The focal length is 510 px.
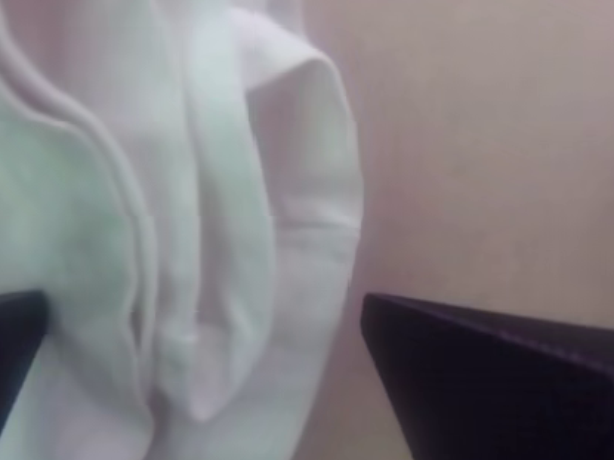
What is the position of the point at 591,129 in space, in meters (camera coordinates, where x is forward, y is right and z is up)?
(0.179, 0.116, 0.036)

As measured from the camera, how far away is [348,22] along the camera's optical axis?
0.166 metres

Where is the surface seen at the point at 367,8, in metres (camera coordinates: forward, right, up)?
(0.166, 0.024, 0.077)

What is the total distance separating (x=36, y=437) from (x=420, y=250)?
132mm

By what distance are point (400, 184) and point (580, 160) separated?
0.257ft

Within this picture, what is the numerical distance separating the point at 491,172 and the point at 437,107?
3.1 centimetres

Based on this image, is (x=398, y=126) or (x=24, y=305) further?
(x=398, y=126)

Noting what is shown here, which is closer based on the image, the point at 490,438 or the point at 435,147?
the point at 490,438

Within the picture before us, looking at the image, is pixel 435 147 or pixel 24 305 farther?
pixel 435 147

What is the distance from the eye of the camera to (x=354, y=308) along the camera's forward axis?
0.568 ft

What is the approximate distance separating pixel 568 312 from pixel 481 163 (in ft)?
0.236

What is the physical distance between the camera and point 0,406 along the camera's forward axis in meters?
0.080

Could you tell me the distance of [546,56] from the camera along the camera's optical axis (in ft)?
0.573

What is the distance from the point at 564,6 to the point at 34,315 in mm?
211

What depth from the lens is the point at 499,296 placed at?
0.588ft

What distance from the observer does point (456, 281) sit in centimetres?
17.7

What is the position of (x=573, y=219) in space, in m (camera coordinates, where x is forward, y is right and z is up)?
(0.180, 0.105, 0.001)

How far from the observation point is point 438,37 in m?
0.170

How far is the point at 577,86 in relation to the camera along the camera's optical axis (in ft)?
0.580

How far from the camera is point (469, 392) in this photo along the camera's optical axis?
0.076 meters

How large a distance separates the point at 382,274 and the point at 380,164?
3.7 cm

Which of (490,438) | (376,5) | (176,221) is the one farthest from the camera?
(376,5)

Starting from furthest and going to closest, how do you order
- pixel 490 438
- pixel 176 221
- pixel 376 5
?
pixel 376 5
pixel 176 221
pixel 490 438
